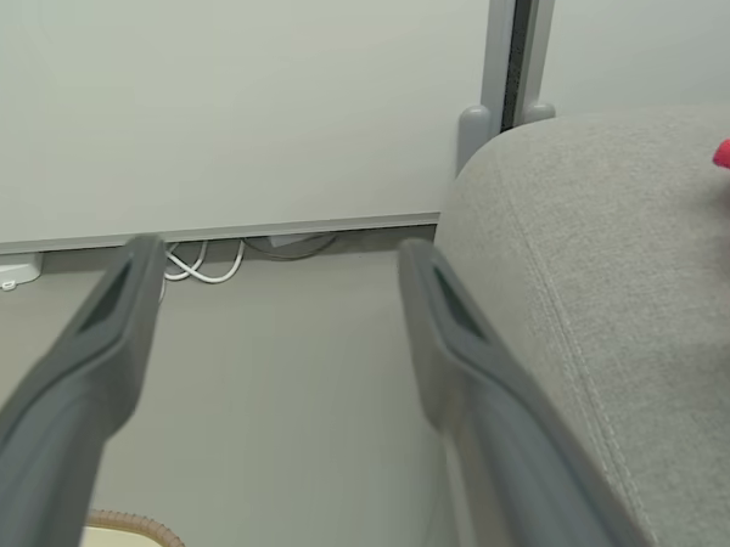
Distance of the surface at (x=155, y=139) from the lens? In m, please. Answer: I'd estimate 0.763m.
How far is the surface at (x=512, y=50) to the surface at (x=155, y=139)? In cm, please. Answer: About 48.1cm apart.
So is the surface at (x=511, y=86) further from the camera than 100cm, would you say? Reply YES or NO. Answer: NO
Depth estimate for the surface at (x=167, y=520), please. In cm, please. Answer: That's 59.8cm.
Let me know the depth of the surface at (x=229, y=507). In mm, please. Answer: Its depth is about 615mm.
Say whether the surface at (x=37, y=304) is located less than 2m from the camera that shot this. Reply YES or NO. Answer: YES
